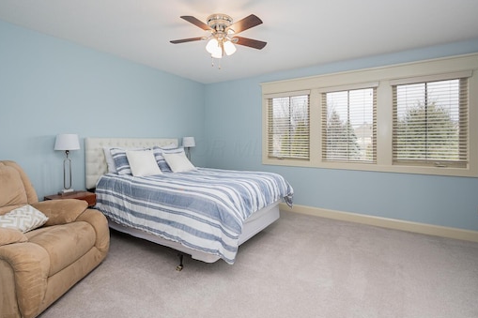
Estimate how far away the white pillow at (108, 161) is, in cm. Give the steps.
Edges: (108, 146), (110, 173)
Physical size ≈ 38.6 cm
Size in pixels = √((110 - 108)² + (173 - 146)²) = 27 px
Focal length ≈ 240 px
Depth = focal length · physical size / size in pixels = 240 · 38.6 / 27 = 343.1 cm
